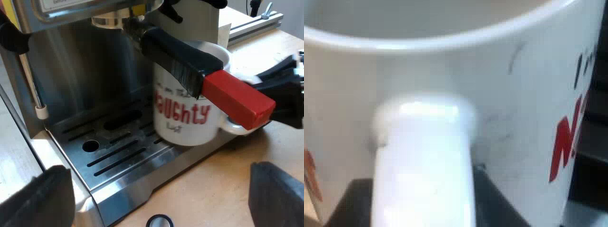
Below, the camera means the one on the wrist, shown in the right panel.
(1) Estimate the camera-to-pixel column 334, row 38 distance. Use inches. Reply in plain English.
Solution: Relative to the camera, pixel column 334, row 38 sits at a depth of 3.7 inches.
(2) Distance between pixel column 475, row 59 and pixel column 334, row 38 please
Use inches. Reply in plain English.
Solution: Between pixel column 475, row 59 and pixel column 334, row 38, the distance is 0.9 inches.
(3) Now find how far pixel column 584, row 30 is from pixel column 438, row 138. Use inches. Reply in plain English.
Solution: A straight line from pixel column 438, row 138 to pixel column 584, row 30 would be 1.5 inches long.
